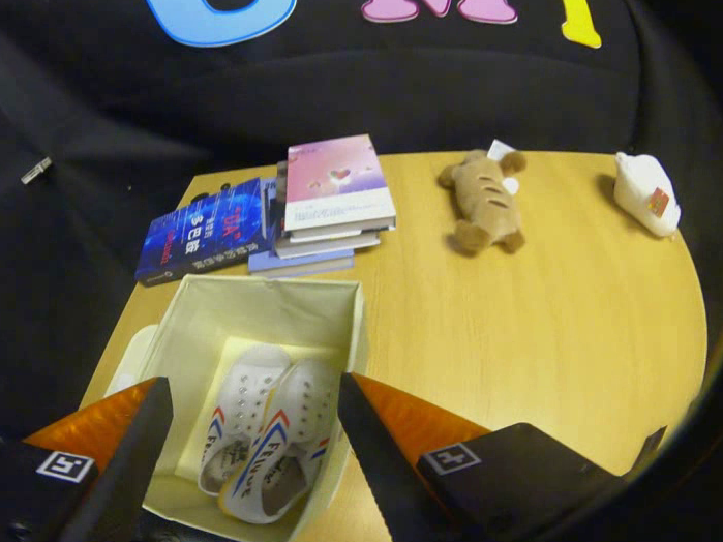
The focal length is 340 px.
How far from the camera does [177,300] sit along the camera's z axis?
31.8 centimetres

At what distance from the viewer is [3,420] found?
39.0cm

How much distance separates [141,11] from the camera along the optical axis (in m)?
0.354

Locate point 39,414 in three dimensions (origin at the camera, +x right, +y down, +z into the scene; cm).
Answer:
(-78.8, 48.2, 51.3)

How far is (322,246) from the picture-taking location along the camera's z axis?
50.3 centimetres

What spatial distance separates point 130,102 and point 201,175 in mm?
295

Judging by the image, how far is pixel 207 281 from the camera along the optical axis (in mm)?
343

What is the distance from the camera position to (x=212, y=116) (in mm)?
630

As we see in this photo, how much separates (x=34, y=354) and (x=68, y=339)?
12.6 cm

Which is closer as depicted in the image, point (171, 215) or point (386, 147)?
point (171, 215)

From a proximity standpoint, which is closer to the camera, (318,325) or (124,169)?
(318,325)

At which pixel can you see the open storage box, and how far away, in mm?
(206,318), 387 mm

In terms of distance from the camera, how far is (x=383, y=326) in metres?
0.469

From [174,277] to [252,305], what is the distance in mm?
254

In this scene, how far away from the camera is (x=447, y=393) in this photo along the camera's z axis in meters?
0.395

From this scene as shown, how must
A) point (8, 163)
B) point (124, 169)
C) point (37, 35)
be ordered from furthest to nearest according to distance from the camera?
point (124, 169) > point (8, 163) > point (37, 35)

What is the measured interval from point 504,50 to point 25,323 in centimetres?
133.9

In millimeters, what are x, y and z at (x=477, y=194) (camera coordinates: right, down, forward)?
(197, -134, 526)
